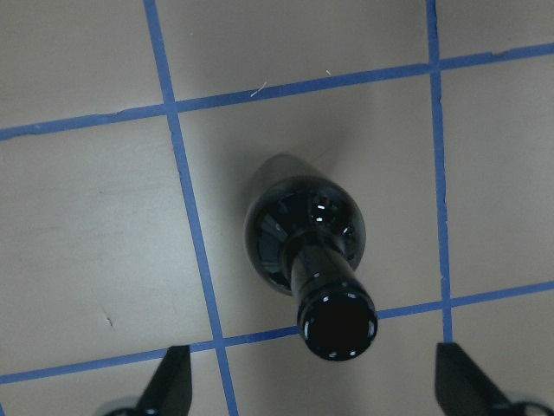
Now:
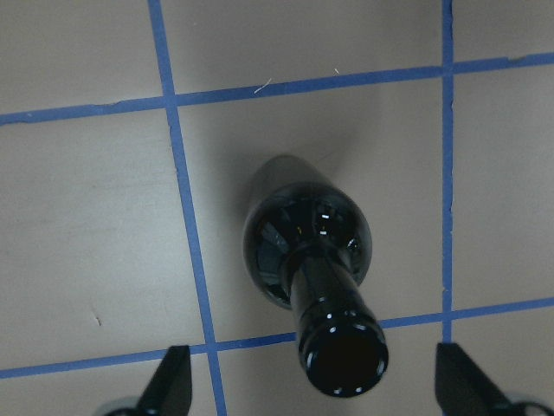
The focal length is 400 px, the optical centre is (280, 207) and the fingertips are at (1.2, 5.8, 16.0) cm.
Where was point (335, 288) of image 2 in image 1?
[328, 266]
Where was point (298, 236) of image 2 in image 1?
[295, 223]
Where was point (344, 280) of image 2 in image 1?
[338, 261]
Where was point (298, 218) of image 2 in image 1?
[295, 209]
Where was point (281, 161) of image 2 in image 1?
[279, 160]
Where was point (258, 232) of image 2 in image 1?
[258, 225]
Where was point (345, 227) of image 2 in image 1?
[340, 216]
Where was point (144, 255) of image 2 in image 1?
[151, 256]
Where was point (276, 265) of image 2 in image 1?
[276, 254]
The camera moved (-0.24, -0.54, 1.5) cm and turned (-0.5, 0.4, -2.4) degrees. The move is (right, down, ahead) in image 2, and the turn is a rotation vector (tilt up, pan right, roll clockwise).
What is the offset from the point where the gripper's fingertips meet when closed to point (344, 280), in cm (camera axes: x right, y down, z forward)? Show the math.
In image 1: (338, 261)
Lens distortion: small
Without the rotation = (338, 261) rotated by (0.5, -0.4, 2.4) degrees = (333, 260)
Parallax in y = 260 − 280 = -20 px
Pixels from centre = 260 − 207 = 53 px
Depth = (focal length × move down − pixels from centre × move ahead) / parallax = (400 × (-0.54) − 53 × 1.5) / (-20) = (-216 − 79.5) / (-20) = -295.5 / (-20) = 14.8 cm
Right of the camera = (x − centre x) × depth / focal length = (344 − 280) × 14.8 / 400 = 2.4 cm
Down from the camera = (y − centre y) × depth / focal length = (280 − 207) × 14.8 / 400 = 2.7 cm
Offset = (right, down, depth) − fingertips = (2.4, 2.7, 14.8) − (1.2, 5.8, 16.0) = (1.2, -3.1, -1.2) cm
Between the fingers? no
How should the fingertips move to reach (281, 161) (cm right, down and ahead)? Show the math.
In image 1: (279, 160)
Lens distortion: small
Without the rotation = (279, 160) rotated by (0.5, -0.4, 2.4) degrees = (278, 156)
Parallax in y = 156 − 161 = -5 px, too small to triangulate
Estimated depth ≈ 34.4 cm
Right of the camera = (x − centre x) × depth / focal length = (281 − 280) × 34.4 / 400 = 0.1 cm
Down from the camera = (y − centre y) × depth / focal length = (161 − 207) × 34.4 / 400 = -4.0 cm
Offset = (right, down, depth) − fingertips = (0.1, -4.0, 34.4) − (1.2, 5.8, 16.0) = (-1.1, -9.8, 18.4) cm
Between the fingers? no
